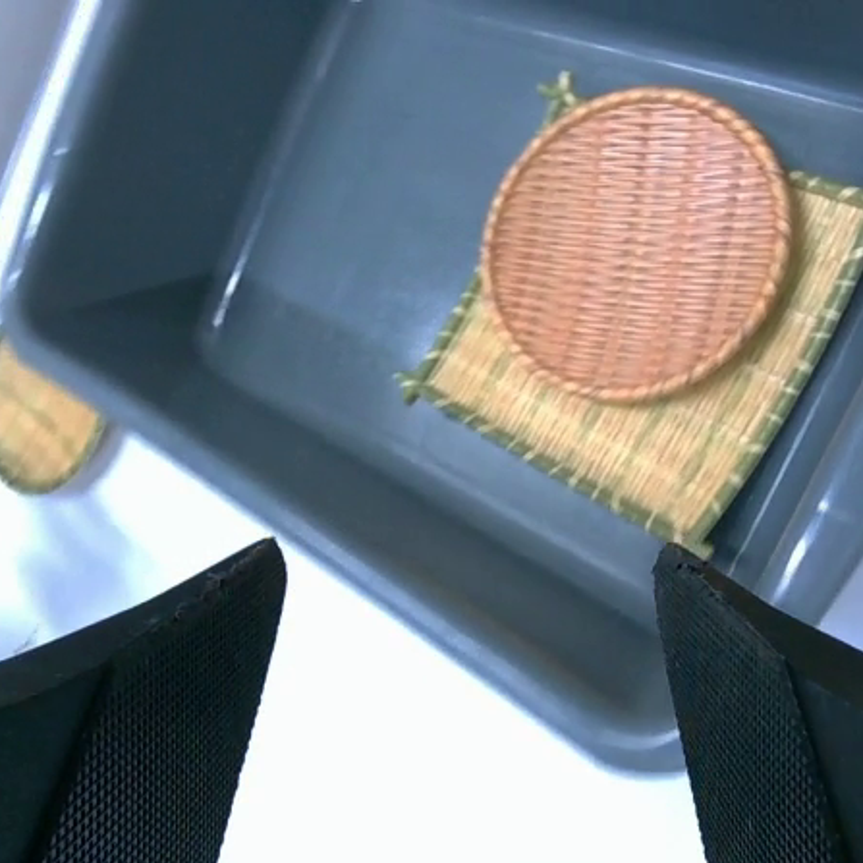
### How far left or right of the fingertips is the round woven disc near (638, 250)?
8.3cm right

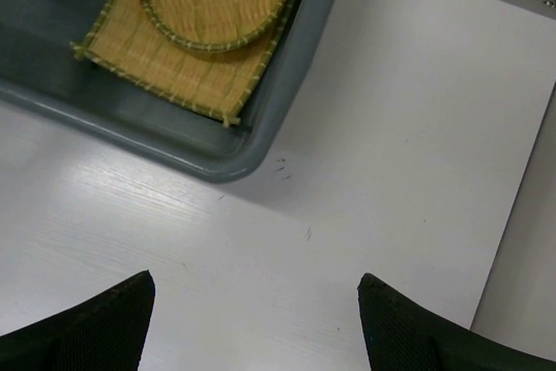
### How far left or right of the fingertips is the round woven disc near (212, 18)?
6.6cm left

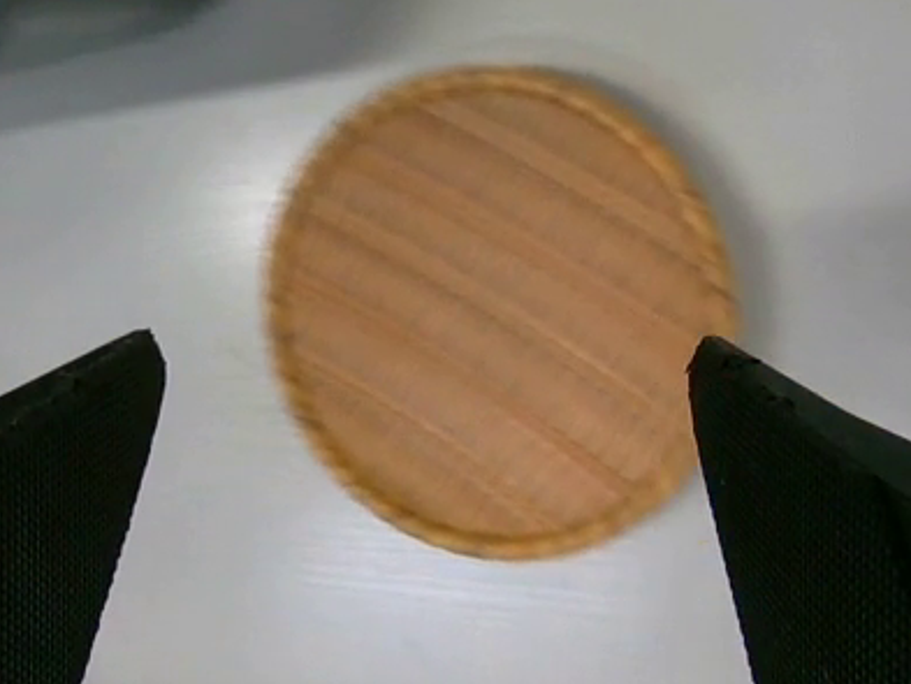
### How far left or right of the fingertips is the round woven disc near (497, 288)?
1.9cm right

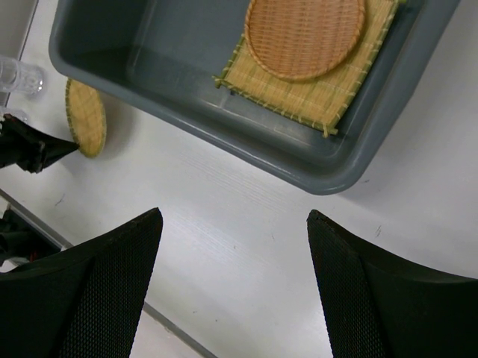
### How far left or right of the fingertips is the round woven disc near (297, 40)?
8.2cm right

